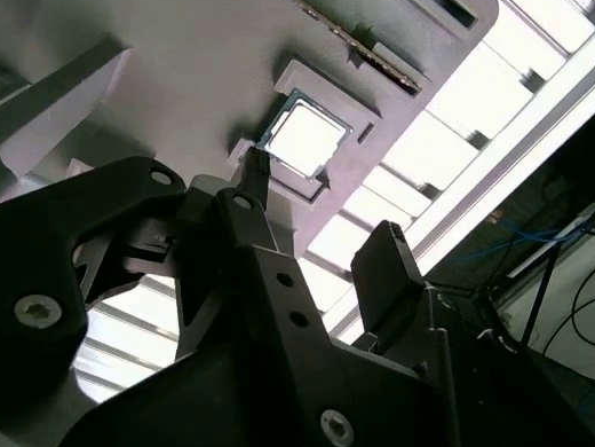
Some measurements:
- the point at (x=118, y=21) camera depth: 21.6 cm
- depth excess of the point at (x=521, y=288) over the point at (x=387, y=151): 103.7 cm
- which nearer the point at (x=158, y=392) or the point at (x=394, y=114): the point at (x=158, y=392)
